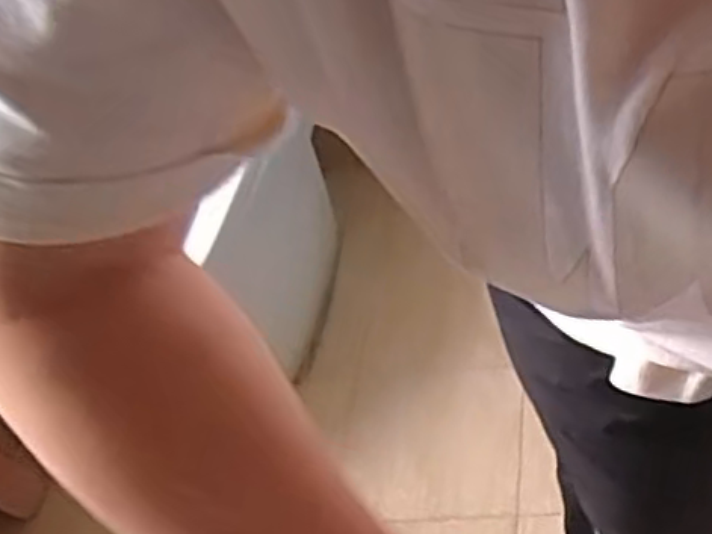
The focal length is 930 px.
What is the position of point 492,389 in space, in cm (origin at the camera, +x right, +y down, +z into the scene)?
(24.3, 21.5, 160.0)

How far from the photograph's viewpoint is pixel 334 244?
6.796 ft

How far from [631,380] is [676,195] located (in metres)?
0.26

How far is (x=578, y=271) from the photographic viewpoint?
293 mm

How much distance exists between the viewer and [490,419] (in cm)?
155.6

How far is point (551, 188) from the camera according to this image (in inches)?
10.50

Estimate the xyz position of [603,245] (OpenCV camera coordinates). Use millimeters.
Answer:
(76, -6, 275)

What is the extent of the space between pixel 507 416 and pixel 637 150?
53.01 inches

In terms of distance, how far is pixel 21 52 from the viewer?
0.865ft

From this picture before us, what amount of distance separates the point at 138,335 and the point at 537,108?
0.557ft

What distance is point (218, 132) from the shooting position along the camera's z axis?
319 millimetres

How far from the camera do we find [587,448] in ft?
2.28

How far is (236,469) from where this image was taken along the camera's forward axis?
0.36 m

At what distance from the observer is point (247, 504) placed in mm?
355

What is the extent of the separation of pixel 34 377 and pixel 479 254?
0.517 ft

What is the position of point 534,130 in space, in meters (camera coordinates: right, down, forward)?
(0.051, -0.037, 0.257)
